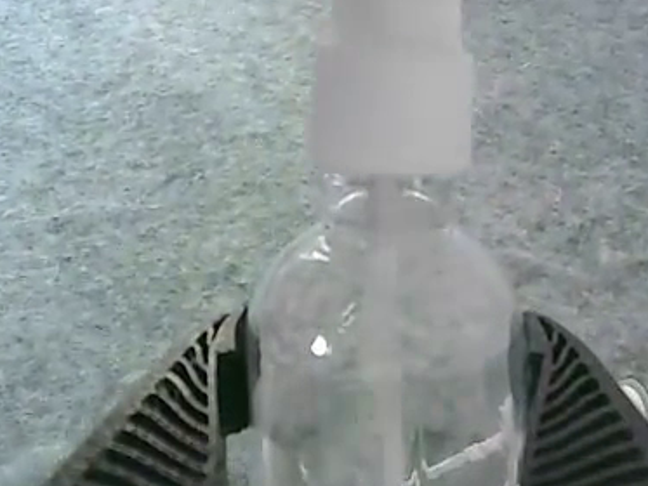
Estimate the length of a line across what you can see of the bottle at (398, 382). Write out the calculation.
Physical span ≈ 3.7 cm
Opposite edges: (256, 384), (508, 382)
Apparent span = √((508 - 256)² + (384 - 382)²) = 252 px
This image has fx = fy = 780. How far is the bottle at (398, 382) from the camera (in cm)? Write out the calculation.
Distance from the camera = focal length × physical span / apparent span = 780 × 3.7 / 252 = 11.5 cm
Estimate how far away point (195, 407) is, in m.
0.100
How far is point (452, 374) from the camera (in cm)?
11.4
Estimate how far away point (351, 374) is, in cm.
11.2
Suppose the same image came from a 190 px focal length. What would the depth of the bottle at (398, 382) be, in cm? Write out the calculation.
Distance from the camera = focal length × physical span / apparent span = 190 × 3.7 / 252 = 2.8 cm
